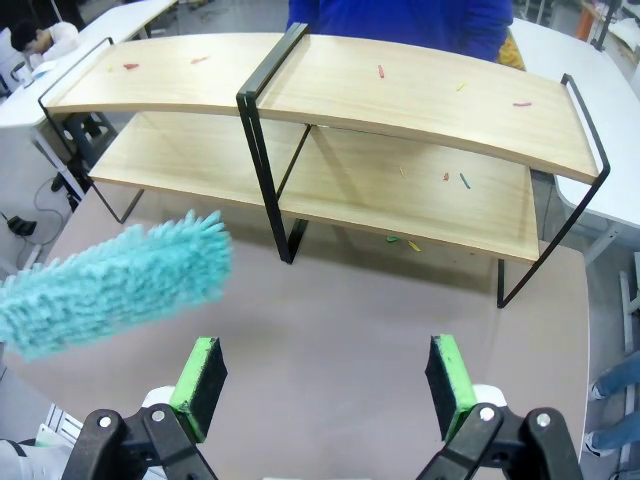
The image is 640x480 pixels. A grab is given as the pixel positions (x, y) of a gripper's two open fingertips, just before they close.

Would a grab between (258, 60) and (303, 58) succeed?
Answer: Yes

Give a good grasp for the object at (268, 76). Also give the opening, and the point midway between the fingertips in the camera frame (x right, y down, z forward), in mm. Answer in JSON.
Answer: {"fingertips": [[254, 62], [300, 65]], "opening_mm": 63, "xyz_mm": [-55, -235, 420]}

